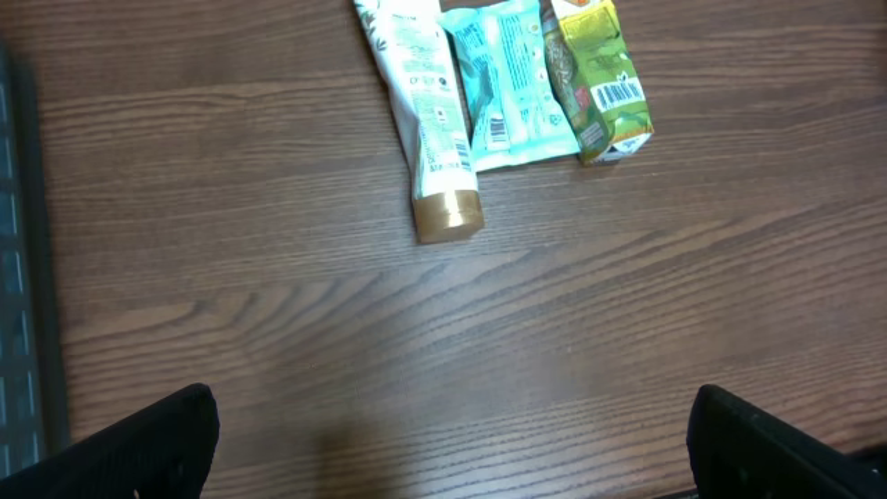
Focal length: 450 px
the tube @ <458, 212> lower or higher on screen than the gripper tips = higher
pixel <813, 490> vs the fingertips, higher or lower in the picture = lower
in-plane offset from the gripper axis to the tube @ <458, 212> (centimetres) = 0.9 right and 3.9 down
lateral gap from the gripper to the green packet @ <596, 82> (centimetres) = 10.7 right
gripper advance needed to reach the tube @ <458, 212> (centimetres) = 21.5
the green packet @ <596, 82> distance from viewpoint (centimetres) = 31.8
